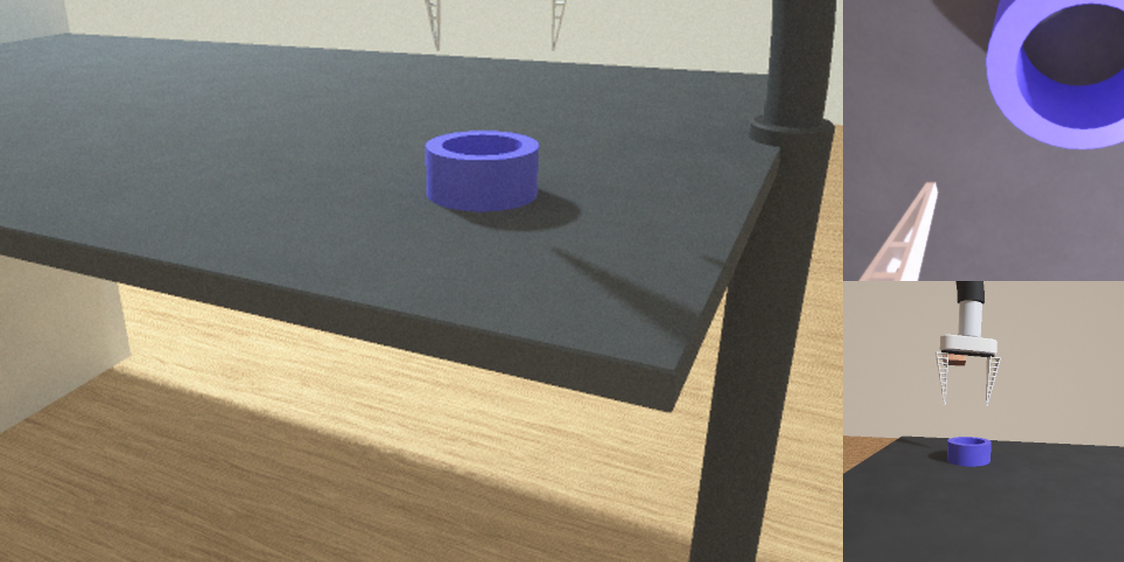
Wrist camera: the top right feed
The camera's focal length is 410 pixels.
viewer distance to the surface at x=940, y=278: 441 millimetres.
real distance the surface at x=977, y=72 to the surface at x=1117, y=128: 100 millimetres.
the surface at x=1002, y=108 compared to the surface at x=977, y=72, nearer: The surface at x=1002, y=108.
